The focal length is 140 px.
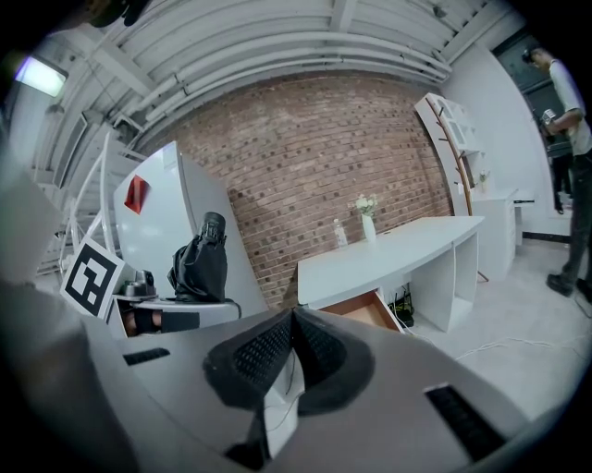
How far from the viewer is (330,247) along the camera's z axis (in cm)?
104.0

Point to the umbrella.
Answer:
(199, 263)

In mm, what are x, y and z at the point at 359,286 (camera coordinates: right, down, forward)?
(222, 174, 456)

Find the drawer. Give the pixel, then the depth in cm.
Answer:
(365, 309), 58.3 cm

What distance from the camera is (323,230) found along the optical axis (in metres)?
1.027

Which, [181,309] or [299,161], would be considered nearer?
[181,309]

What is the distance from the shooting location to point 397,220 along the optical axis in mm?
1041

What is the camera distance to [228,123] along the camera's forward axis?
92.2 centimetres

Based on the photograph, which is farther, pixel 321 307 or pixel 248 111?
pixel 248 111

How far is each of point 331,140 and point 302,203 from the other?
57.6cm

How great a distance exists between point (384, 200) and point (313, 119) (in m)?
0.891

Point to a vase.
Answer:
(367, 211)

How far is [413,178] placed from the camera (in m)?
1.016

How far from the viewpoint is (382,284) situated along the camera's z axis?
1.526ft

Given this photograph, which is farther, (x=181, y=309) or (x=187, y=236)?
(x=187, y=236)

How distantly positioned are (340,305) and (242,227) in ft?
2.713

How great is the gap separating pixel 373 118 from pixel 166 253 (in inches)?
68.63

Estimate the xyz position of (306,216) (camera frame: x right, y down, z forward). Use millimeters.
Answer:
(76, -154, 1015)

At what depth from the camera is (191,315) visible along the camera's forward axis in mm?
101

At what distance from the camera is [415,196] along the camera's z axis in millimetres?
1030
